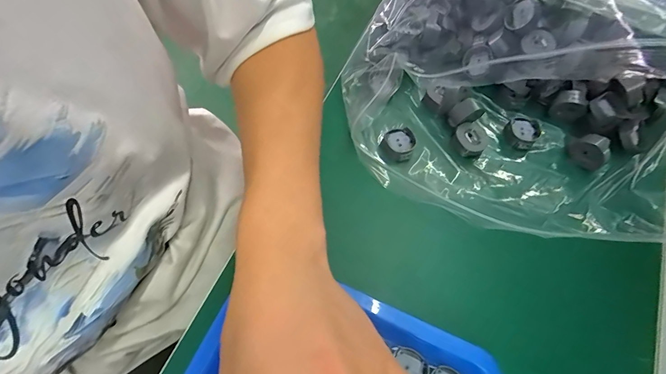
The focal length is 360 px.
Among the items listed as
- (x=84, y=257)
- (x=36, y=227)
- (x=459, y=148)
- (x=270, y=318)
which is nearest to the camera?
(x=270, y=318)

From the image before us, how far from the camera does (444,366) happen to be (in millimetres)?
231

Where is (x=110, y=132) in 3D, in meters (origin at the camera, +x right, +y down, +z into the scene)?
(-0.133, -0.033, 0.217)

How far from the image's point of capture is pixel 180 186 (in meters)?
0.299

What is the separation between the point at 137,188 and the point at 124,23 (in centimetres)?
11.4

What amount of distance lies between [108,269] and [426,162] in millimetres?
260

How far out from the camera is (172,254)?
0.329 metres

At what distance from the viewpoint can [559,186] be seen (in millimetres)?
296

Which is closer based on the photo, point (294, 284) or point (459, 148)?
point (294, 284)

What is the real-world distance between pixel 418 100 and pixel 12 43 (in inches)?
10.93

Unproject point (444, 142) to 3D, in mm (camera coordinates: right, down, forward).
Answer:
(96, -38, 311)

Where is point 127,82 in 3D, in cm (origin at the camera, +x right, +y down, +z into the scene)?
(-12.5, -6.4, 22.1)

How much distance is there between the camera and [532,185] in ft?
0.973

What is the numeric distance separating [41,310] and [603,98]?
0.452m

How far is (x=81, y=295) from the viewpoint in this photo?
260 millimetres

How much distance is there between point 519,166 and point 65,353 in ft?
1.230

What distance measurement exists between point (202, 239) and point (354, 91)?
211mm

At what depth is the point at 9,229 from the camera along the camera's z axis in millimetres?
203

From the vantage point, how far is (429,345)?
0.746 ft

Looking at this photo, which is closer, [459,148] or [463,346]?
[463,346]

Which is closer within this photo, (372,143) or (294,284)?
(294,284)

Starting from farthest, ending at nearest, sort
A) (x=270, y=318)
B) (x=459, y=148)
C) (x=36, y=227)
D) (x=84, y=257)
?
(x=459, y=148)
(x=84, y=257)
(x=36, y=227)
(x=270, y=318)

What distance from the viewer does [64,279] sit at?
25.1cm
